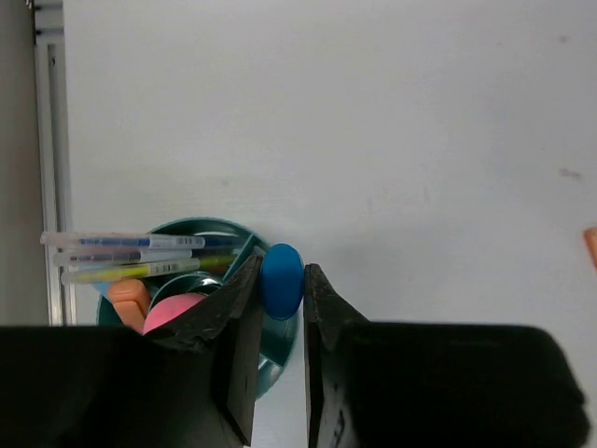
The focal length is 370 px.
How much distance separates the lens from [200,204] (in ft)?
1.231

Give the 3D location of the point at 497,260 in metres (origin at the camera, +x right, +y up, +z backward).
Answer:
(0.216, -0.036, -0.394)

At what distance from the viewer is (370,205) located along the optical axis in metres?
0.390

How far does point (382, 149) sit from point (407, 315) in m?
0.178

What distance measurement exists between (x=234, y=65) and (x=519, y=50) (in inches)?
13.18

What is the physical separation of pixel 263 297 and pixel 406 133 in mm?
351

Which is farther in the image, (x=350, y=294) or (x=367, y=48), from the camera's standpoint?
(x=367, y=48)

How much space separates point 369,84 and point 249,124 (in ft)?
0.467

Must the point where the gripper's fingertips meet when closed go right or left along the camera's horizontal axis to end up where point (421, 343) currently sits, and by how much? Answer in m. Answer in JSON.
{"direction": "right", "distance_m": 0.017}

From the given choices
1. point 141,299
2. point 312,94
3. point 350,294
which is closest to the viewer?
point 141,299

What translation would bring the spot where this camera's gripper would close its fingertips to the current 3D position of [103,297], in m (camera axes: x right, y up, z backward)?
(-0.138, -0.035, -0.119)

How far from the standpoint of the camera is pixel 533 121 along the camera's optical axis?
419 millimetres

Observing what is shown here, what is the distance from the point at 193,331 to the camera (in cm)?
7.6

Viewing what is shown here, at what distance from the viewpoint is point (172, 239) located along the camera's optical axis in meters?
0.272

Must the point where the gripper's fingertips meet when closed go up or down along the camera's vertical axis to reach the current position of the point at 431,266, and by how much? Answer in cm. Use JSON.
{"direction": "down", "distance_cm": 2.5}

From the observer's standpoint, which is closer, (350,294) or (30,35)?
(350,294)

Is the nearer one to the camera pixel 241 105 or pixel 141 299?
pixel 141 299

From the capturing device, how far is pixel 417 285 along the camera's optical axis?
38.3cm

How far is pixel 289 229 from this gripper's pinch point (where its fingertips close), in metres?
0.231

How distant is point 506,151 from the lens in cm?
41.2

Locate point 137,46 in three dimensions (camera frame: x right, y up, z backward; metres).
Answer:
(-0.174, 0.196, -0.392)

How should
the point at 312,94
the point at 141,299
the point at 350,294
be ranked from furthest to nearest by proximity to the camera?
the point at 312,94 > the point at 350,294 > the point at 141,299

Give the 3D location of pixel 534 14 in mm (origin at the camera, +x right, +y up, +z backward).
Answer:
(285, 257, -438)

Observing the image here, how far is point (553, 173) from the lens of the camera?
0.413m

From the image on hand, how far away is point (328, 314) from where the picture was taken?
8.9 centimetres

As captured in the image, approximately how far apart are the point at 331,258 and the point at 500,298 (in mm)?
187

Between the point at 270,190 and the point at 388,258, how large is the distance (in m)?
0.142
